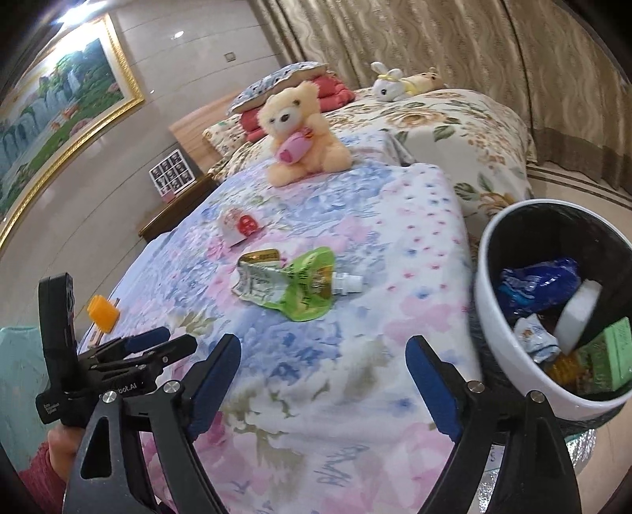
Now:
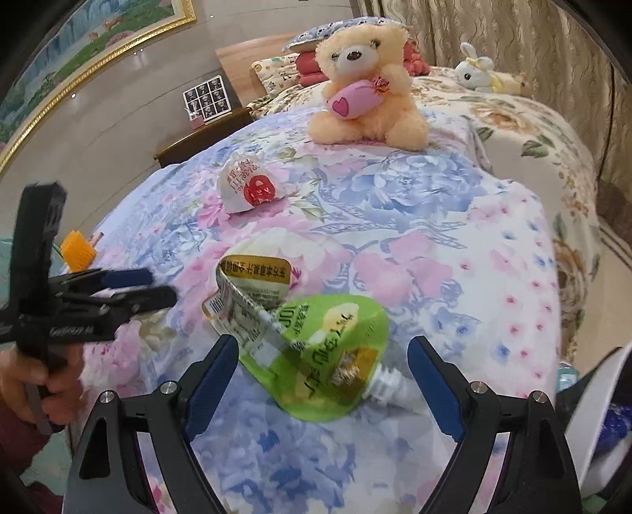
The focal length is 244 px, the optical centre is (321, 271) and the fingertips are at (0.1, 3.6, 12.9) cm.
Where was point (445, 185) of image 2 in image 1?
[364, 184]
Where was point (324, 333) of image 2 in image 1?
[303, 267]
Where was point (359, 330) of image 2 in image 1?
[319, 259]
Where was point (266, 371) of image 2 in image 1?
[279, 304]
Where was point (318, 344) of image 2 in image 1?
[300, 271]
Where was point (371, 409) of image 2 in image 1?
[340, 300]
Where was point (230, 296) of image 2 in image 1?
[248, 277]
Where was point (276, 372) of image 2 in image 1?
[285, 301]
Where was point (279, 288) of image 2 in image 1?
[275, 263]
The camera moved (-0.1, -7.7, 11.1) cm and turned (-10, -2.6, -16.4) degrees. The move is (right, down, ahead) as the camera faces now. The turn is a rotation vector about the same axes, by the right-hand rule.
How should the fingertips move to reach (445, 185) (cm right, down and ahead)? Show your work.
Same point in image 1: (364, 184)
Lens distortion: too large to triangulate
Estimated depth ~ 21.6 cm
Right of the camera ~ 12.8 cm
Down from the camera ~ -8.9 cm
From the fingertips = (right, down, depth) - fingertips = (12.8, -8.9, 21.6) - (0.1, 3.6, 12.9) = (12.7, -12.5, 8.7) cm
Is that point where the fingertips would close? no
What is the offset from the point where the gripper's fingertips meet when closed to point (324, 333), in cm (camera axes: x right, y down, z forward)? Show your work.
Same point in image 1: (303, 267)
Lens distortion: small
With the camera's turn undone = (303, 267) rotated by (10, 2.6, 16.4) degrees = (322, 221)
Shift in y = 221 - 333 = -112 px
Pixels from centre = 221 - 271 = -50 px
Depth = (focal length * move down - pixels from centre * move ahead) / shift = (244 * (-7.7) - (-50) * 11.1) / (-112) = (-1878.8 - (-555)) / (-112) = -1323.8 / (-112) = 11.8 cm
Right of the camera = (x - centre x) * depth / focal length = (324 - 321) * 11.8 / 244 = 0.1 cm
Down from the camera = (y - centre y) * depth / focal length = (333 - 271) * 11.8 / 244 = 3.0 cm
From the fingertips = (right, down, depth) - fingertips = (0.1, 3.0, 11.8) - (0.1, 3.6, 12.9) = (0.0, -0.6, -1.1) cm
Is that point where the fingertips would close? yes
